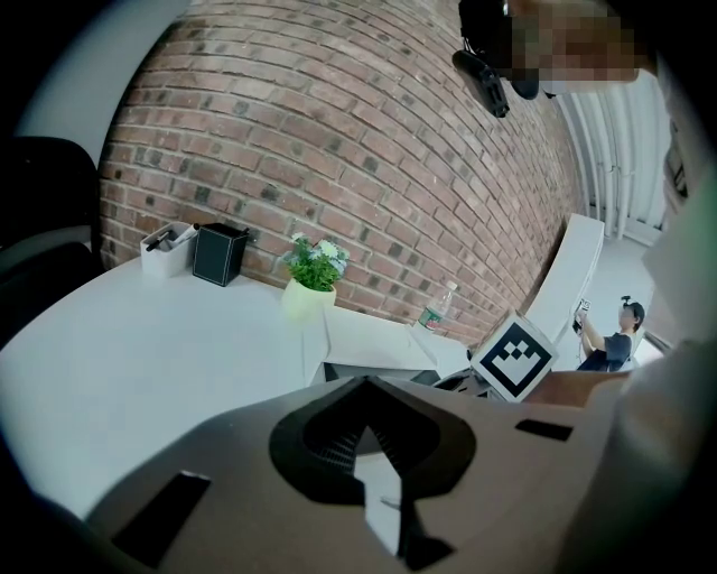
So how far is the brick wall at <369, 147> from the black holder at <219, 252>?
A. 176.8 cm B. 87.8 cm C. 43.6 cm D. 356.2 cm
C.
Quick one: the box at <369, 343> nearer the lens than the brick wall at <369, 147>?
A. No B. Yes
B.
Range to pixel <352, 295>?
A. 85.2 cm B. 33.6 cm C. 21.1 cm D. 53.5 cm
D.
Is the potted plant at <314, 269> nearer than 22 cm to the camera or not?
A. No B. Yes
A.
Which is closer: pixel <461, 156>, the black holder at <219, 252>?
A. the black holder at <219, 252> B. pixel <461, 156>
A.
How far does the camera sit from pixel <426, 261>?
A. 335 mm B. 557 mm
B.
